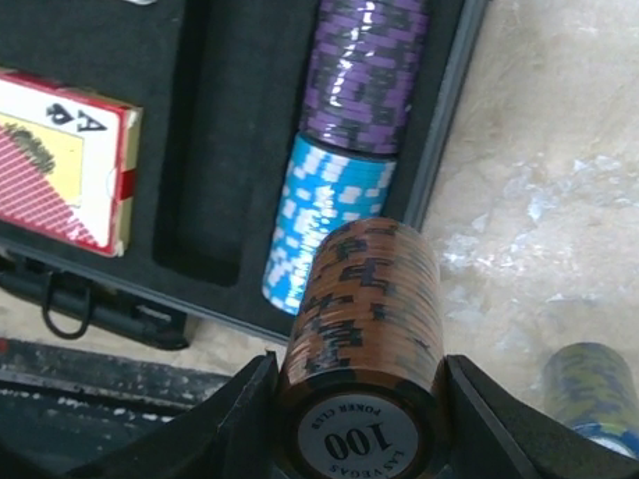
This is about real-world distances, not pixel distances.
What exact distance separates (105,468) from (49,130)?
0.212m

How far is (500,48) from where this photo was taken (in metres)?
0.250

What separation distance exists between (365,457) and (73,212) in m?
0.188

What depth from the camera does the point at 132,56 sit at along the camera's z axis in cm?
24.3

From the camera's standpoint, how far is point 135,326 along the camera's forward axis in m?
0.328

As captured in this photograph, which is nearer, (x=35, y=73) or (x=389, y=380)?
(x=389, y=380)

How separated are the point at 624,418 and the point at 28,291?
30.1 centimetres

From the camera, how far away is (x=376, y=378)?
12.1 cm

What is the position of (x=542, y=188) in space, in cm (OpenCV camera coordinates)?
(10.0, -2.3, 26.3)

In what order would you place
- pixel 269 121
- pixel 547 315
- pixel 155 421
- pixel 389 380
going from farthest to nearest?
pixel 155 421 → pixel 547 315 → pixel 269 121 → pixel 389 380

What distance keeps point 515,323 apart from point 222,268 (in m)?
0.141

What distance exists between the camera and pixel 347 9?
7.90 inches

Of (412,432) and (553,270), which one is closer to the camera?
(412,432)

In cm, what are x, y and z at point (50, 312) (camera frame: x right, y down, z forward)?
(-15.8, 4.3, 37.4)

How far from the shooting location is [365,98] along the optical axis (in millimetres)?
207

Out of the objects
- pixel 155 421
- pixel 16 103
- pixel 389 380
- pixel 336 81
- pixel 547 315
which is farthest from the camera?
pixel 155 421

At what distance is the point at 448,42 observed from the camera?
0.209m

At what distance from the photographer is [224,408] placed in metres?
0.100

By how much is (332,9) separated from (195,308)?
14.2cm

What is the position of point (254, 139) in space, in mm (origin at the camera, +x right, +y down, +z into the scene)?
(-28, -43, 263)

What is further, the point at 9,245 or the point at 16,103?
the point at 9,245

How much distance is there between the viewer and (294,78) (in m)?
0.226

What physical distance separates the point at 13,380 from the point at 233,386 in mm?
347
